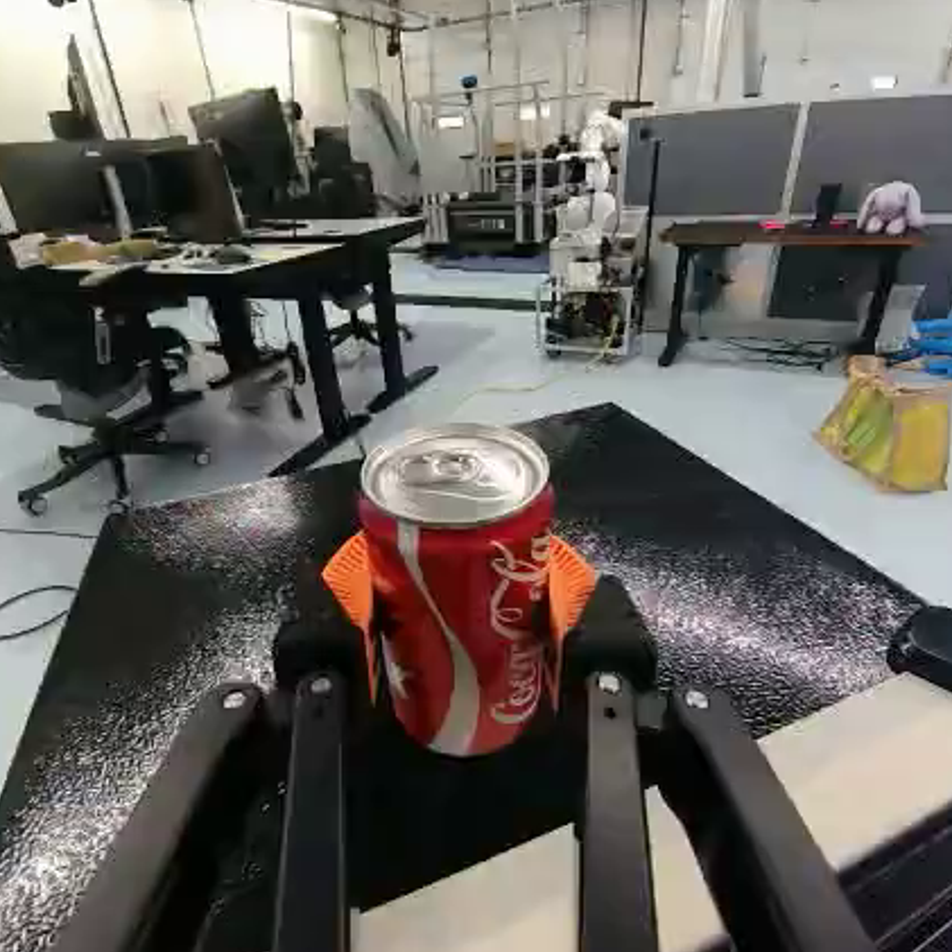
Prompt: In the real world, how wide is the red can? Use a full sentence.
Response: Side to side, the width of the red can is about 0.05 m.

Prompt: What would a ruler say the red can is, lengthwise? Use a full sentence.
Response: The physical length of the red can comes to roughly 0.12 m.

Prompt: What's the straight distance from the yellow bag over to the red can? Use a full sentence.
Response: Between the yellow bag and the red can, the distance is 2.14 m.

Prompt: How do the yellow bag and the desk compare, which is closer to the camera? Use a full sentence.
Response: When the yellow bag and the desk are compared by distance to the camera, the closer is the yellow bag.

